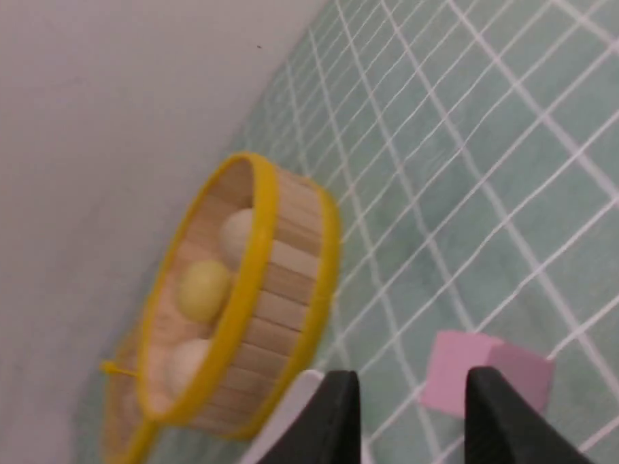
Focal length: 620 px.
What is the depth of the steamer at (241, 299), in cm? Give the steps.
Physical span ≈ 20.5 cm
Opposite edges: (171, 426), (308, 179)
Apparent span = √((308 − 171)² + (426 − 179)²) = 282 px
Depth = focal length × physical span ÷ apparent span = 620 × 20.5 ÷ 282 = 45.1 cm
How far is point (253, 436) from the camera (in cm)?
45.1
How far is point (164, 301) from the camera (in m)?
0.581
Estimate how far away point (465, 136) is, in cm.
37.1
